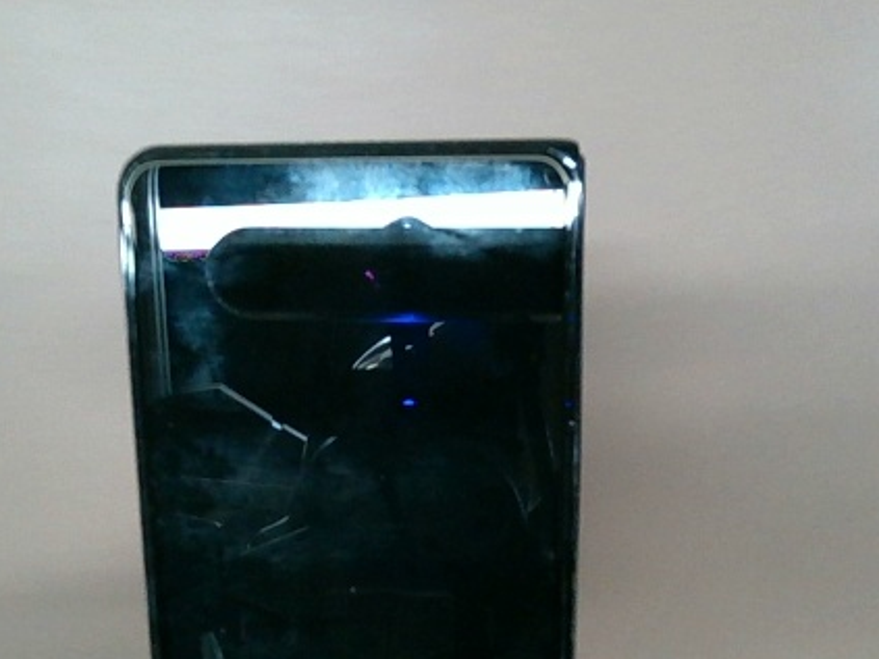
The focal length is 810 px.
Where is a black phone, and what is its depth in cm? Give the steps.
Position in the image: (356, 312)
Edges: (144, 517), (576, 517)
Size in pixels = 576 - 144 = 432 px
True size ≈ 6.8 cm
Distance from the camera = focal length · true size / size in pixels = 810 · 6.8 / 432 = 12.8 cm
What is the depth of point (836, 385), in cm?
30.3
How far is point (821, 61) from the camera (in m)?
0.271
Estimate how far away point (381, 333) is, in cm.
11.9
